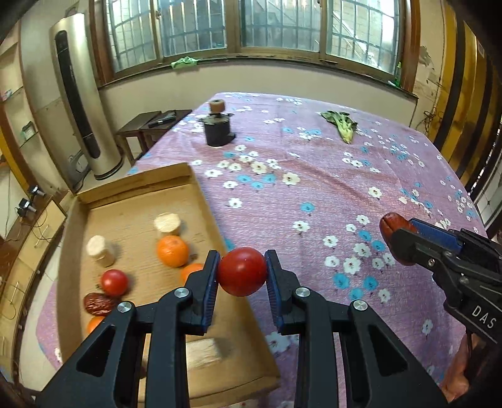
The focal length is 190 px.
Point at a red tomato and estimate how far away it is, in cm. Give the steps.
Position in the image: (242, 270)
Opposite edges: (222, 288), (262, 254)
Size in pixels = sqrt((262 - 222)^2 + (288 - 254)^2) = 52 px
Physical size: about 2.9 cm
Distance from the camera = focal length * physical size / size in pixels = 190 * 2.9 / 52 = 10.6 cm
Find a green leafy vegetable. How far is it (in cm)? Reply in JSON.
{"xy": [341, 125], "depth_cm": 42.6}
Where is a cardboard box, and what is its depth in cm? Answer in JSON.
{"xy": [201, 201], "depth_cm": 25.3}
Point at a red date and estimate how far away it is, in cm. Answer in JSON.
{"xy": [96, 303], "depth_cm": 13.8}
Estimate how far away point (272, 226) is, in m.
0.250
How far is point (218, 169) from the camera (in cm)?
33.6
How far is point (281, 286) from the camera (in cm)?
8.4
